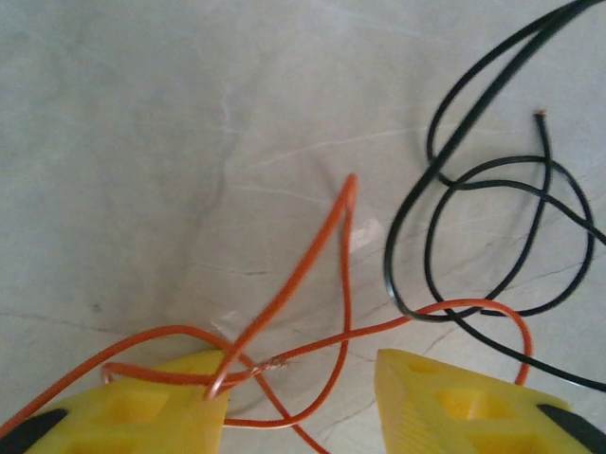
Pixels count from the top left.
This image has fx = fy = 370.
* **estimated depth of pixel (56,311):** 7.2 cm.
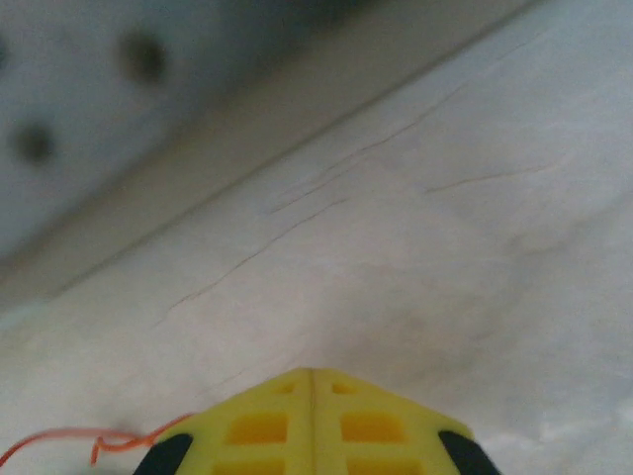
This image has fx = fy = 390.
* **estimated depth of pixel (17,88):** 12.0 cm.
